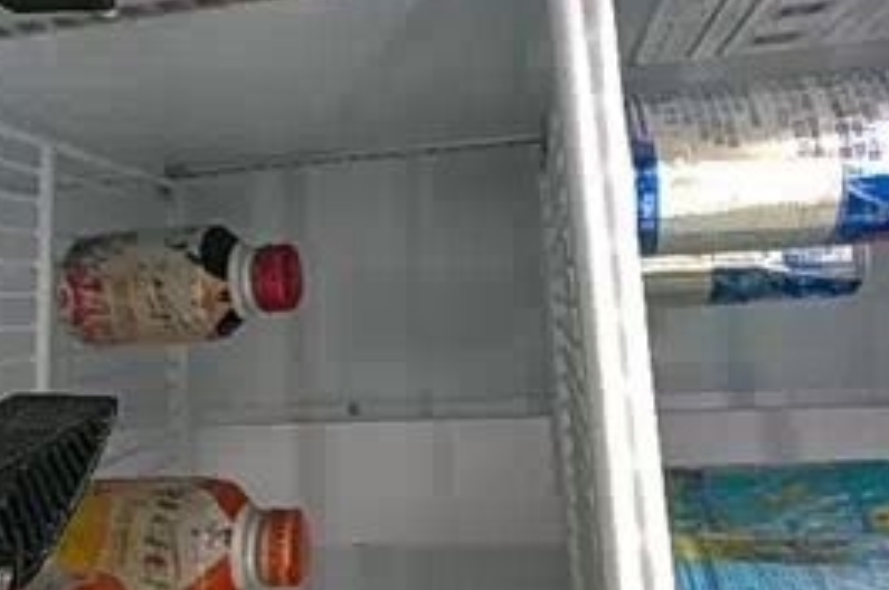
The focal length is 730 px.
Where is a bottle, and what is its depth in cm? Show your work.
Pixel: (159, 286)
Endpoints: (57, 295), (298, 277)
Apparent size = √((298 - 57)² + (295 - 277)²) = 242 px
Physical size ≈ 13.1 cm
Distance from the camera = focal length · physical size / apparent size = 730 · 13.1 / 242 = 39.5 cm
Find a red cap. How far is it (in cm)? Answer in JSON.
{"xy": [280, 259], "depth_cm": 39.2}
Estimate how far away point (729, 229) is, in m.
0.208
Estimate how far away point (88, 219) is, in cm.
49.3
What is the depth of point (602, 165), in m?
0.175
